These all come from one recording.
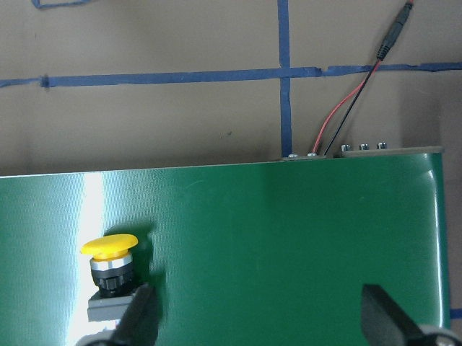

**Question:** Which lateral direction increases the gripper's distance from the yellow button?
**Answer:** right

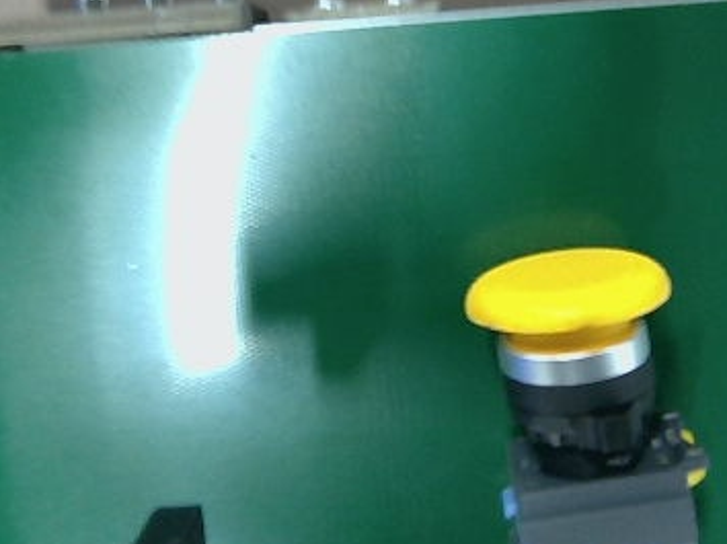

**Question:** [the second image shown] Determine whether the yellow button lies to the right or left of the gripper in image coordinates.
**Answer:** right

